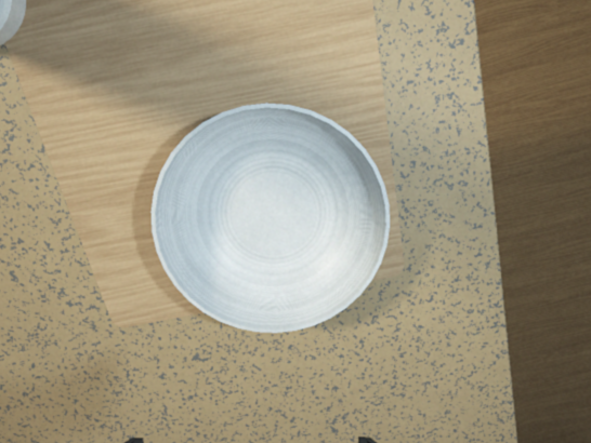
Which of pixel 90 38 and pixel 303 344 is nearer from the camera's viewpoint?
pixel 90 38

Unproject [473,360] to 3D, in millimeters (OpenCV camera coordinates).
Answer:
(199, 155, 424)

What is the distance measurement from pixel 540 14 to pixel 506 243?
2.232 ft

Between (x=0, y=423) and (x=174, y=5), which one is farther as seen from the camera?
(x=0, y=423)

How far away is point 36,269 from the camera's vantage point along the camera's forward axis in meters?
0.384

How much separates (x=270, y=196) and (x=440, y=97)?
0.178m

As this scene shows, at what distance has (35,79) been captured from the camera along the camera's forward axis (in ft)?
1.106

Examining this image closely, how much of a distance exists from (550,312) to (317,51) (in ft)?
4.685

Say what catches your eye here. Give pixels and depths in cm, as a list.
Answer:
- bowl (270, 217): 37.0 cm

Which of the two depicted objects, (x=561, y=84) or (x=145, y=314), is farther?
(x=561, y=84)

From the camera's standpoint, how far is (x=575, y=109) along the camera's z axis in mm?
1171

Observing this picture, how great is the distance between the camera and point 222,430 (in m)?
0.441

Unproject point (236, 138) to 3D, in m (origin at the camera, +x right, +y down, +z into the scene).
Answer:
(-0.051, -0.071, 0.335)

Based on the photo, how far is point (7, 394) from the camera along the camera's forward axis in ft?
1.383

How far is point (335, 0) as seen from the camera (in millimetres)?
327

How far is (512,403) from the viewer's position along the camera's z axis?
0.441 m

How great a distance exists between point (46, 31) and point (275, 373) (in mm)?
387

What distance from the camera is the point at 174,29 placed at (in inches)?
12.97
